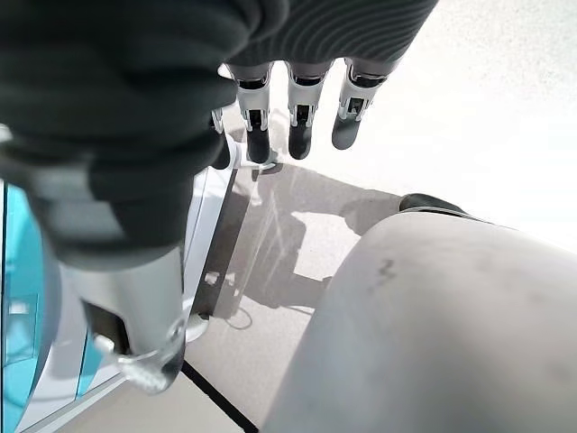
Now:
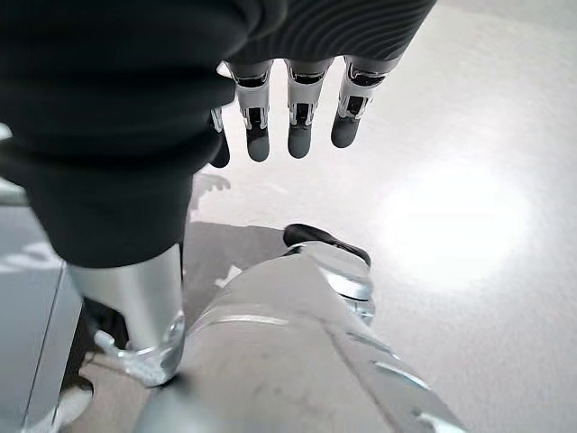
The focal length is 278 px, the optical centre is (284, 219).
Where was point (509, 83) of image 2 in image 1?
out of view
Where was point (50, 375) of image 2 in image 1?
[182, 300]
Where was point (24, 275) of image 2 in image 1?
hidden
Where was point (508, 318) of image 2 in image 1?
out of view
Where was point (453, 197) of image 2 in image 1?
out of view
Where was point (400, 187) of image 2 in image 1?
[561, 161]
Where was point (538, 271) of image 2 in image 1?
out of view
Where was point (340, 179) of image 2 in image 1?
[476, 146]
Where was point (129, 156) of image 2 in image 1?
on the gripper
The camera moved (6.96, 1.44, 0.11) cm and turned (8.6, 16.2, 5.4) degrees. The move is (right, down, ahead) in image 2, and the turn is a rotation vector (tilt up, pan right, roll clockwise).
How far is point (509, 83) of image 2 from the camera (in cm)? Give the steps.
Same point in image 1: out of view, so can't triangulate
Depth by eye ≈ 59.8 cm
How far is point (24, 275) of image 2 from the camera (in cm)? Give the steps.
Same point in image 1: hidden, so can't triangulate
Depth by eye ≈ 48.2 cm
